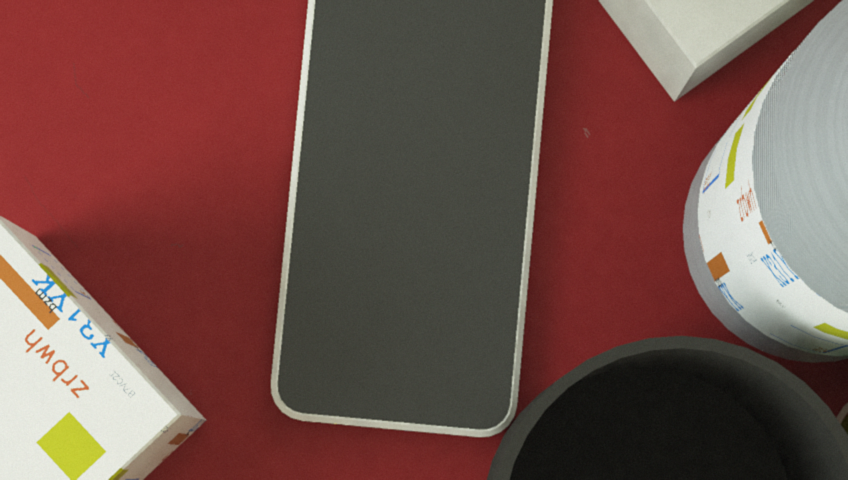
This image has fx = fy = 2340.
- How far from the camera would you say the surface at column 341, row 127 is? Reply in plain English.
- I'd estimate 67.2 cm.
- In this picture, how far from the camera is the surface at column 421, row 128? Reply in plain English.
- Approximately 67.2 cm.
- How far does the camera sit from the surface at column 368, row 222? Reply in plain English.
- About 66.9 cm from the camera.
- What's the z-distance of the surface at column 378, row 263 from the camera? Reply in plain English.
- 66.8 cm or so.
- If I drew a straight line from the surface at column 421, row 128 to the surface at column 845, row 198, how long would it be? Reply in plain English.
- approx 21.9 cm
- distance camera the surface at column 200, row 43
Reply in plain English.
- Estimated at 68.3 cm.
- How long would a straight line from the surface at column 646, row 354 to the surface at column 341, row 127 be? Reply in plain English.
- My estimate is 13.3 cm.
